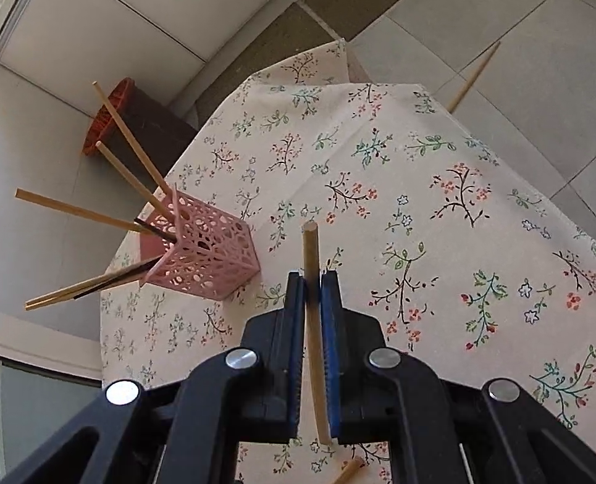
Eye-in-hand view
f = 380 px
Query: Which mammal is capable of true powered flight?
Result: The bat
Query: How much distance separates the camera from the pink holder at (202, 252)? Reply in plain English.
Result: Somewhere near 13.4 in.
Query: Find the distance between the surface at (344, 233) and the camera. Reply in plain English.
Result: Somewhere near 13.2 in.
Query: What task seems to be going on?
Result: Putting chopsticks into a holder
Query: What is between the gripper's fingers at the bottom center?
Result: A wooden chopstick
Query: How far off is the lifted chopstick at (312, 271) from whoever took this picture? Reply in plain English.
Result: Around 5.1 in.
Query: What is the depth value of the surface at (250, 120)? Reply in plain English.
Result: I'd estimate 19.0 in.
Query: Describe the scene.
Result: A black two-fingered gripper holds a wooden stick above a table covered with a pale floral cloth. A pink lattice holder with several sticks in it stands on the left. Behind the table are a tiled floor and a dark reddish-brown container.
